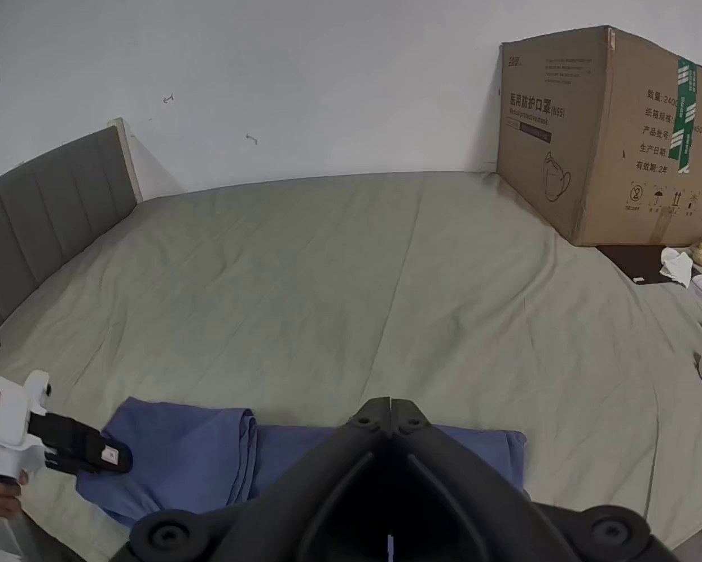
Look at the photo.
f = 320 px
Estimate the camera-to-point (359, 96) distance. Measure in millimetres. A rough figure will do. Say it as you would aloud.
one thousand seven millimetres
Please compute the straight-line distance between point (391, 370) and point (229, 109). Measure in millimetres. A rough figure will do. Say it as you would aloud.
one thousand one hundred twelve millimetres
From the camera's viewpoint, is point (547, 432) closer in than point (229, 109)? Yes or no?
yes
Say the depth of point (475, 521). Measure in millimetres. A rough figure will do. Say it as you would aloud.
fifty millimetres
